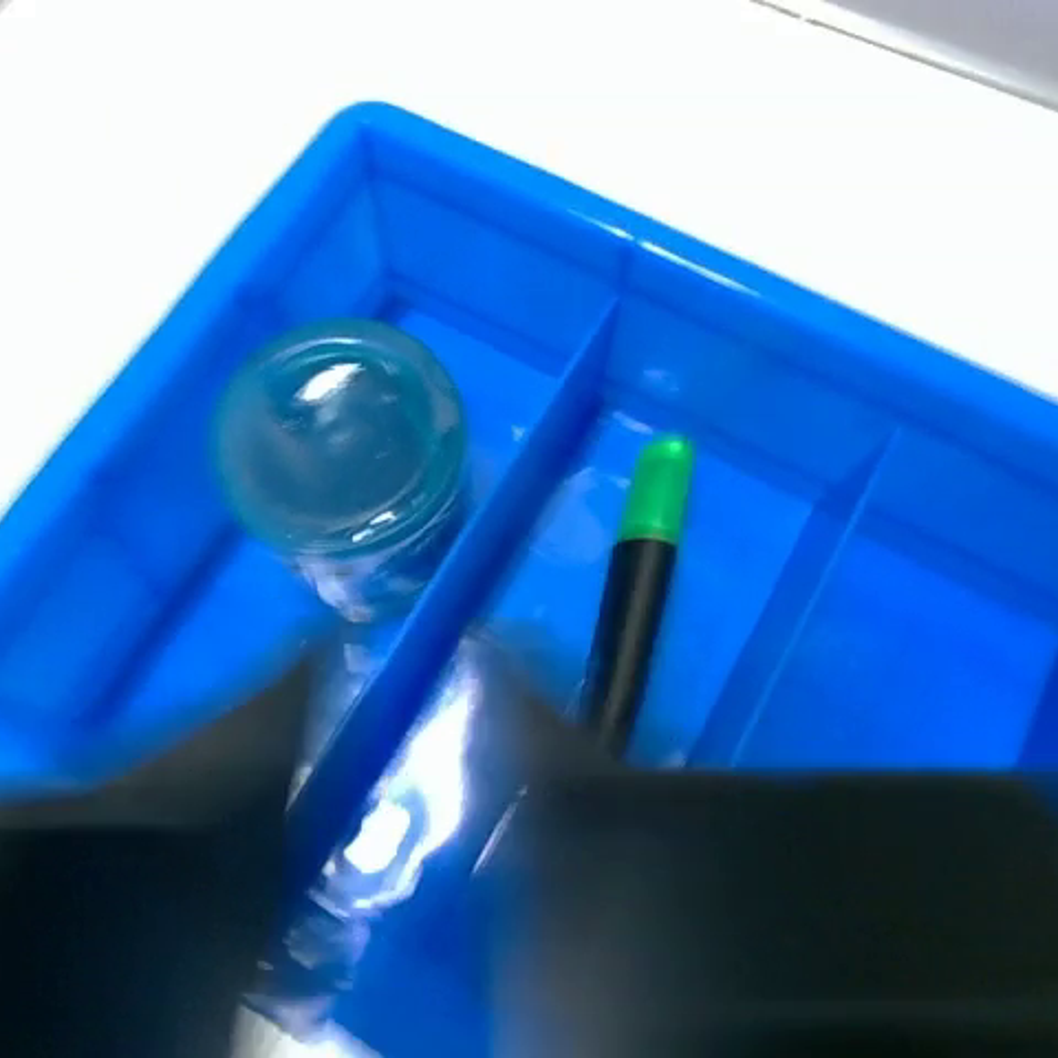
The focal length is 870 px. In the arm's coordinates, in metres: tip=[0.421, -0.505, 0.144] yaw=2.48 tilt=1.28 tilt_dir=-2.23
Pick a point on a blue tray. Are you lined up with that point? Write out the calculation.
Blue tray: pixel (922, 585)
Spot straight below the gripper: (432, 745)
Gap right in the picture ~ 0.152 m
Gap up in the picture ~ 0.047 m
Picture right, in the arm's axes = (cos(yaw), sin(yaw)) = (cos(2.48), sin(2.48)) = (-0.789, 0.614)
Picture up, in the arm's axes = (-sin(yaw), cos(yaw)) = (-0.614, -0.789)
Move = gap right * picture right + gap up * picture up = 0.152 * (-0.789, 0.614) + 0.047 * (-0.614, -0.789) = (-0.149, 0.056) m
New position = tip + move = (0.421, -0.505) + (-0.149, 0.056) = (0.272, -0.449) m
Distance to move = sqrt((-0.149)**2 + 0.056**2) = 0.159 m
Lined up (within 0.02 m)? 0.159 >= 0.02, so no
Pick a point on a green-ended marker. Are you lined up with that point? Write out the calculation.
Green-ended marker: pixel (651, 523)
Spot straight below the gripper: (432, 745)
Gap right in the picture ~ 0.065 m
Gap up in the picture ~ 0.062 m
Picture right, in the arm's axes = (cos(yaw), sin(yaw)) = (cos(2.48), sin(2.48)) = (-0.789, 0.614)
Picture up, in the arm's axes = (-sin(yaw), cos(yaw)) = (-0.614, -0.789)
Move = gap right * picture right + gap up * picture up = 0.065 * (-0.789, 0.614) + 0.062 * (-0.614, -0.789) = (-0.089, -0.009) m
New position = tip + move = (0.421, -0.505) + (-0.089, -0.009) = (0.332, -0.514) m
Distance to move = sqrt((-0.089)**2 + (-0.009)**2) = 0.089 m
Lined up (within 0.02 m)? 0.089 >= 0.02, so no
